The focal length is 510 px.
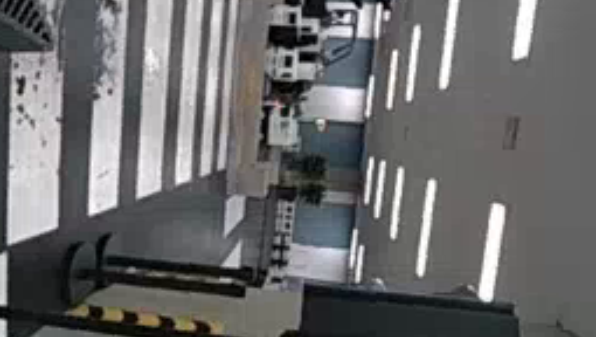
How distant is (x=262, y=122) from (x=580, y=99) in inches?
254.78

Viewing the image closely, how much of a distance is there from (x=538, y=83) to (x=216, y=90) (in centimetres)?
311.0

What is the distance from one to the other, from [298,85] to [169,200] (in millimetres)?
6761

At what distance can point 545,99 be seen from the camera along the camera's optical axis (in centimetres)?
382.8

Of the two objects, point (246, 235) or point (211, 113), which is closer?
point (211, 113)

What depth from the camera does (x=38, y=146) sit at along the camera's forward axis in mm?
2038

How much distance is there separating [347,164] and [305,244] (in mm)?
2345

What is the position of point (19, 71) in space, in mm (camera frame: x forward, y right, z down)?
(1863, -1077, -379)

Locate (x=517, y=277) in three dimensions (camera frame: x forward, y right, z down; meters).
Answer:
(3.857, 1.587, 0.801)

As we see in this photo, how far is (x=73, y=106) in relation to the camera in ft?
7.632

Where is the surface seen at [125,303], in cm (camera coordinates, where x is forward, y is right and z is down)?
(260.2, -93.2, 72.5)

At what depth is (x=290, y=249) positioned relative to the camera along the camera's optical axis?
13.402m

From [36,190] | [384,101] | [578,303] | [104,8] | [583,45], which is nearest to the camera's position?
[36,190]

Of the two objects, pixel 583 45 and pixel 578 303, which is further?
pixel 583 45

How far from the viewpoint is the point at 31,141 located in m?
1.981

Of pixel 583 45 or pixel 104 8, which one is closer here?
pixel 104 8

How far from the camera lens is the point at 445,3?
23.723ft

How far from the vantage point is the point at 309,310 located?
1726mm

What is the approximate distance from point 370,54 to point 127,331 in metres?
12.199

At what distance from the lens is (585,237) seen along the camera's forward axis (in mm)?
3057

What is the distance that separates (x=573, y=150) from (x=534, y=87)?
2.765 ft

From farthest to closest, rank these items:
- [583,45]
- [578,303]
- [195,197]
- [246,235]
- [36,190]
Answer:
1. [246,235]
2. [195,197]
3. [583,45]
4. [578,303]
5. [36,190]

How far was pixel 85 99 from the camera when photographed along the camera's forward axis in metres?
2.450
